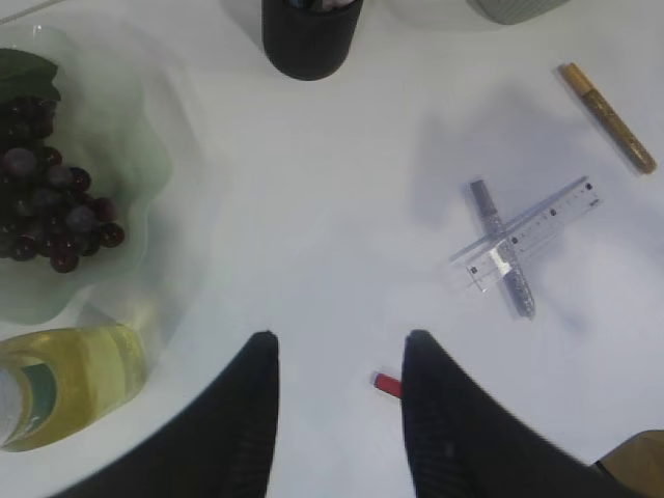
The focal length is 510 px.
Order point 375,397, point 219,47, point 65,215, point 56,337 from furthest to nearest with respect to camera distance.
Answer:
point 219,47 → point 375,397 → point 65,215 → point 56,337

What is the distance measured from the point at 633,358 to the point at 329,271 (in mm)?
282

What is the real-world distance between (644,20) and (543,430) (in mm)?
413

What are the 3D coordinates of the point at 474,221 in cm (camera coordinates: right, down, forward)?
(12.8, -0.9, 46.1)

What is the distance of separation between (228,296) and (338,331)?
0.317ft

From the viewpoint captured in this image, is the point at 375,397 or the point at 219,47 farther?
the point at 219,47

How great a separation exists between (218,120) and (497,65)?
26.8 centimetres

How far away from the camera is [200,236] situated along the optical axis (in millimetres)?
431

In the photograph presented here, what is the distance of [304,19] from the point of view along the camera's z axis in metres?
0.368

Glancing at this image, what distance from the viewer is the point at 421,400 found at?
9.9 cm

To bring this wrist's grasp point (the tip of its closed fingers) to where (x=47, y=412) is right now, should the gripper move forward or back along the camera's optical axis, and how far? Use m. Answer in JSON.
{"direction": "forward", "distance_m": 0.132}

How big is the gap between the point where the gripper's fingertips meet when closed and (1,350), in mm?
224

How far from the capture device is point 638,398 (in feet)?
1.487

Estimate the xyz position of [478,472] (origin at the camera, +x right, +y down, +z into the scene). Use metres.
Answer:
(0.019, 0.031, 0.067)

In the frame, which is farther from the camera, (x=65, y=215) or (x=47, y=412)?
(x=65, y=215)

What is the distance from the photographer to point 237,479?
0.250 feet

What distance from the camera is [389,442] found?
0.421 metres

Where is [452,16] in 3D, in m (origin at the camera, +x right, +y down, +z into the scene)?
(0.116, -0.207, 0.494)

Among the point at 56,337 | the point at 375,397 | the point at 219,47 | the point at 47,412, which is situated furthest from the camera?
the point at 219,47

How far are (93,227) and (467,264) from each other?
0.996 feet

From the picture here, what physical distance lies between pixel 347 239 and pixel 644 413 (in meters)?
0.303

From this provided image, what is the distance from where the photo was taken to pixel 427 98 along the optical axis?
0.477m

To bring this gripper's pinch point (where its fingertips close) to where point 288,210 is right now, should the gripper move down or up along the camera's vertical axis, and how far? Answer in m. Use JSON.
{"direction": "up", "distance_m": 0.051}

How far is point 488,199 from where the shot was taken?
460mm

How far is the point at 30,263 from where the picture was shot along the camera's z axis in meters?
0.393

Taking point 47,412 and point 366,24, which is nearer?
point 47,412

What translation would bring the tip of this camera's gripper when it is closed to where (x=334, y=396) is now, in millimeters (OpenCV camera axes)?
(-1, 104, 301)
